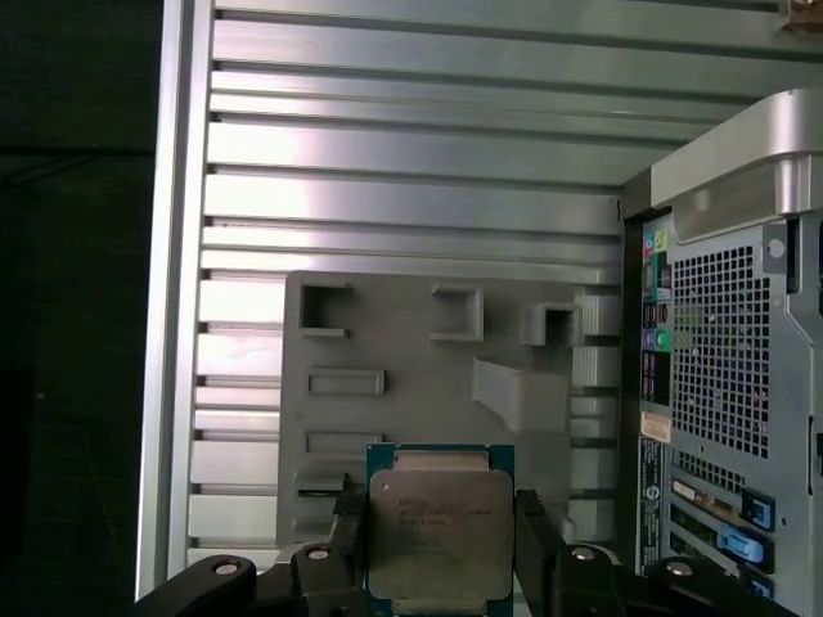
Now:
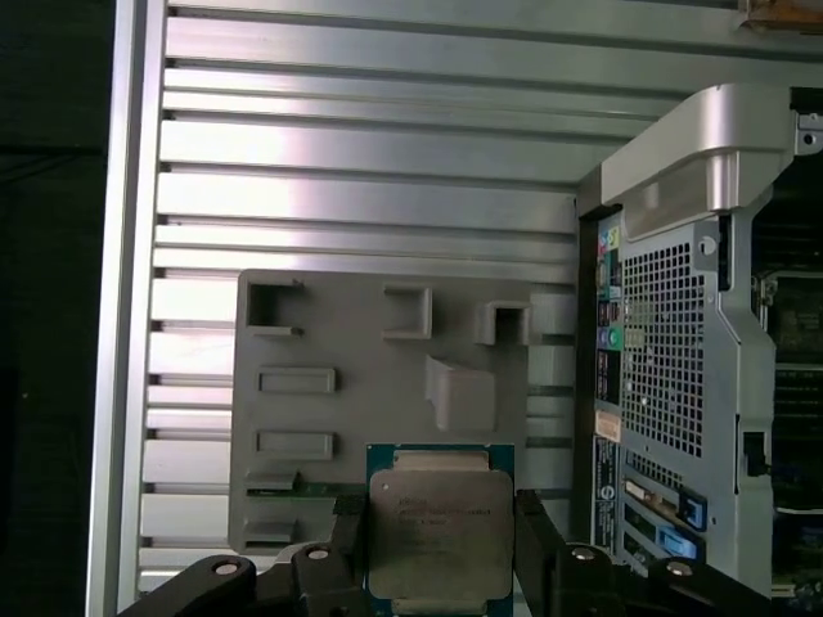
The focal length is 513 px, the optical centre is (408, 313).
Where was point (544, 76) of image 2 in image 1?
[587, 79]
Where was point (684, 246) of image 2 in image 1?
[746, 249]
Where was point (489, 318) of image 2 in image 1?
[539, 319]
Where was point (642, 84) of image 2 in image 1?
[683, 87]
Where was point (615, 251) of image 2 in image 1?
[663, 253]
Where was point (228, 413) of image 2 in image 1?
[275, 414]
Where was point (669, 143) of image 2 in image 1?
[733, 147]
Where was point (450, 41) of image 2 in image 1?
[494, 44]
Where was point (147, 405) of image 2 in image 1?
[194, 406]
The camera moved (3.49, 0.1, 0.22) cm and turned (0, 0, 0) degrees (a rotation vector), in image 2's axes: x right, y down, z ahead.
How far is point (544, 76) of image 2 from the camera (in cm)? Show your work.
Match in image 1: (587, 79)
Lens distortion: small
Corrected for the turn = (587, 79) rotated by (0, 0, 0) degrees = (587, 79)
Parallax in x = 587 − 544 = 43 px
Pixels from centre = 587 − 408 = 179 px
Depth = (focal length × move right − pixels from centre × move ahead) ÷ parallax = (513 × 3.49 − 179 × 0.22) ÷ 43 = (1790.37 − 39.38) ÷ 43 = 1750.99 ÷ 43 = 40.7 cm
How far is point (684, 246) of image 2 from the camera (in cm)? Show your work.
Match in image 1: (746, 249)
Lens distortion: small
Corrected for the turn = (746, 249) rotated by (0, 0, 0) degrees = (746, 249)
Parallax in x = 746 − 684 = 62 px
Pixels from centre = 746 − 408 = 338 px
Depth = (focal length × move right − pixels from centre × move ahead) ÷ parallax = (513 × 3.49 − 338 × 0.22) ÷ 62 = (1790.37 − 74.36) ÷ 62 = 1716.01 ÷ 62 = 27.7 cm
